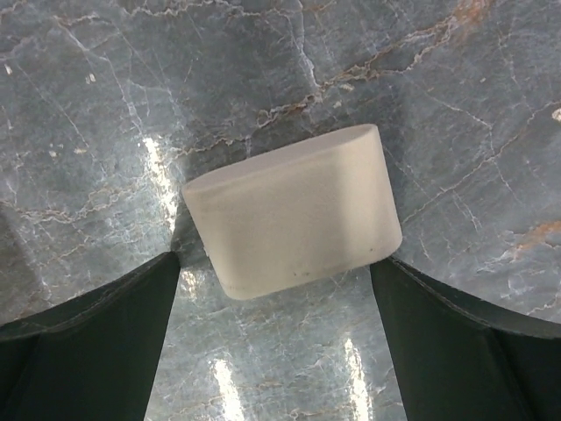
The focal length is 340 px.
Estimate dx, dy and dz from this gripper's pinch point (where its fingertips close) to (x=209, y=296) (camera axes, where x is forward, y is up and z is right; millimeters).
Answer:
(11, -19, -30)

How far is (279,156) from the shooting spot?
0.120m

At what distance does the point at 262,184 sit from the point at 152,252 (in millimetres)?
73

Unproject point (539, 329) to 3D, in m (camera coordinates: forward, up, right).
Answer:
(0.069, -0.024, 0.053)

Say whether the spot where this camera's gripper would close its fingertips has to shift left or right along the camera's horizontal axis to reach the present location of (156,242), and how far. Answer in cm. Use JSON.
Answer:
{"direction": "left", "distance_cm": 5.2}

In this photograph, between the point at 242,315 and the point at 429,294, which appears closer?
the point at 429,294

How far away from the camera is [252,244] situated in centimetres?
11.4

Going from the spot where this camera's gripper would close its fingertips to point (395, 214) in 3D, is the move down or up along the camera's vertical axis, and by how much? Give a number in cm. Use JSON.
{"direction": "up", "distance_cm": 2.0}

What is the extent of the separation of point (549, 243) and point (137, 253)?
185 millimetres

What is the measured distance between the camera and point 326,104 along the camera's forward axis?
0.435 feet

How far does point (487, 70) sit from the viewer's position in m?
0.129

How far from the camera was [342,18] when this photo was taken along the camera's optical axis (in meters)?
0.123

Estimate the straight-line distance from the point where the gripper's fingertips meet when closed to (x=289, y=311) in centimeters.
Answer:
3.1

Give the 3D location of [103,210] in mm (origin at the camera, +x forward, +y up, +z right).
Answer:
(145, 0, -75)

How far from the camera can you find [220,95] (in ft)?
0.430

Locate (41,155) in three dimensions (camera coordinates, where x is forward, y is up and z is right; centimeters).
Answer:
(13.8, 2.3, -9.6)

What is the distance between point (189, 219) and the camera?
0.483ft

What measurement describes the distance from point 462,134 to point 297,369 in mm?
134

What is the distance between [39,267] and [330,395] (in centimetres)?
15.6

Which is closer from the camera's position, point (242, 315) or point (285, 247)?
point (285, 247)

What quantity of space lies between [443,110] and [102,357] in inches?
5.58

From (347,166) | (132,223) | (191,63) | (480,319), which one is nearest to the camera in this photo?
(480,319)

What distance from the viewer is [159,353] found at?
0.127 m

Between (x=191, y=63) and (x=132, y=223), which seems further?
(x=132, y=223)

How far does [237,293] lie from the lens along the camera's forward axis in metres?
0.124

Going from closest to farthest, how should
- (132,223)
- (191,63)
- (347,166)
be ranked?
(347,166), (191,63), (132,223)

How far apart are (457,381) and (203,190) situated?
88 mm
